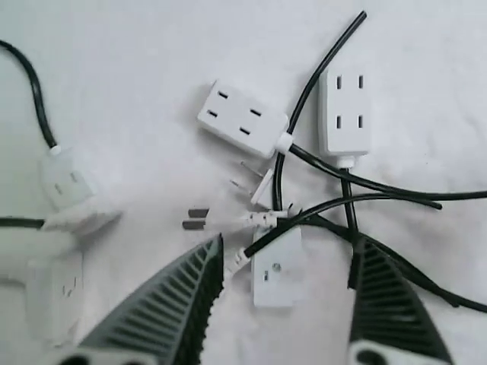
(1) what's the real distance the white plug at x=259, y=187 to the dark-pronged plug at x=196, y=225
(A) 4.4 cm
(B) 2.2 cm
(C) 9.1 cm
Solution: (A)
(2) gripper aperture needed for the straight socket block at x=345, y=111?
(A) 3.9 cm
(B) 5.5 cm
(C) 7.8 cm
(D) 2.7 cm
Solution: (D)
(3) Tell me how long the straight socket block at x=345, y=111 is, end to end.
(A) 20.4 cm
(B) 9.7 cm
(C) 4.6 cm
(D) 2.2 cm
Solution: (C)
